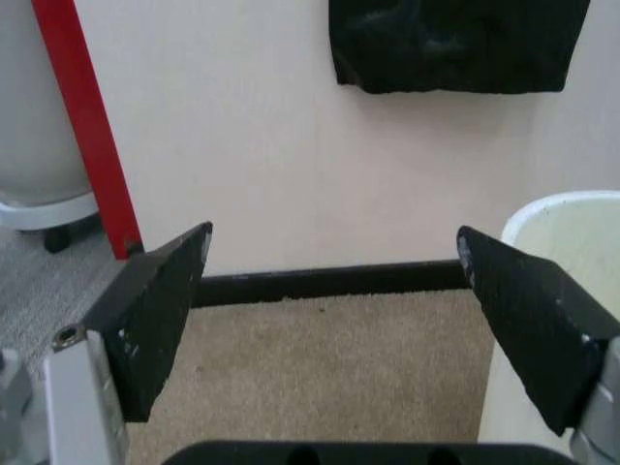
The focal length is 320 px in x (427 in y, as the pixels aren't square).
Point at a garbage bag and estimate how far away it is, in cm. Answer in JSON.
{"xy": [470, 46], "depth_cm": 41.3}
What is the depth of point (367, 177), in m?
0.547
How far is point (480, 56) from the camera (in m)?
0.419
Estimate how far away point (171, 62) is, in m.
0.480
